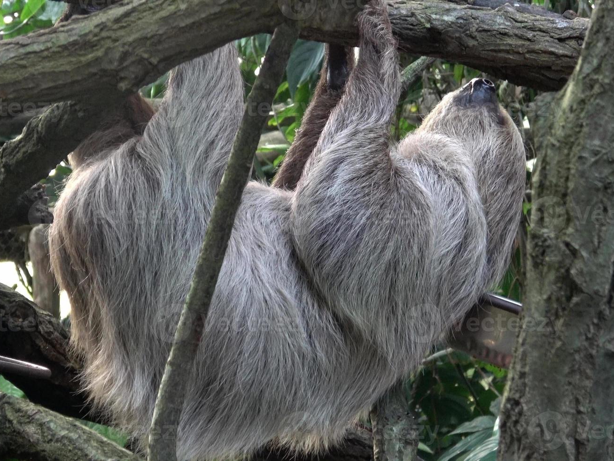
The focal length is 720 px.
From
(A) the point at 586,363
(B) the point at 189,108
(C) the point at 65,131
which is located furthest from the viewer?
(B) the point at 189,108

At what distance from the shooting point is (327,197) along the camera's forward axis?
13.4 feet

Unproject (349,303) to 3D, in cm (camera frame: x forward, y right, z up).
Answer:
(412, 24, -41)

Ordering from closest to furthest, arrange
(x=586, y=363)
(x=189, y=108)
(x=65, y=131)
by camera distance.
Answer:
(x=586, y=363) → (x=65, y=131) → (x=189, y=108)

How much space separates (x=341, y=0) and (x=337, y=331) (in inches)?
79.5

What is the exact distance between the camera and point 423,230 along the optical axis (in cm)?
428

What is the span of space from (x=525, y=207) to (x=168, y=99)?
3264mm

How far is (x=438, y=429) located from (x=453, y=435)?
0.44 feet

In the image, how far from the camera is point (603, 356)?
6.75ft

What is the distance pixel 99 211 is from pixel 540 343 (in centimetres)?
260

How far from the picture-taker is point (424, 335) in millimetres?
4368

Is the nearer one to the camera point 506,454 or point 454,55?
point 506,454

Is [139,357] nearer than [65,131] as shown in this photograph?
No

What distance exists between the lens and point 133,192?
3.97 m

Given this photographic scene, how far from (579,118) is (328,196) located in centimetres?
214

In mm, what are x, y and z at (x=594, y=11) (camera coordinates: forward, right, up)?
(2047, 797, 605)

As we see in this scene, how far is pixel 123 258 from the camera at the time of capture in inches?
156

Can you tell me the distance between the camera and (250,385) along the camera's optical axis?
13.5 feet

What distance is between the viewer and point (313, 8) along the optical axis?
107 inches

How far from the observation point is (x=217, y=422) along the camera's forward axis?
4.17 m

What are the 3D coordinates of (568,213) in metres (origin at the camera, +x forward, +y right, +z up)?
(2.05, 0.72, 0.05)

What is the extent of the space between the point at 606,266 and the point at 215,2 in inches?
60.4

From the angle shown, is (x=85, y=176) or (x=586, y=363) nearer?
(x=586, y=363)
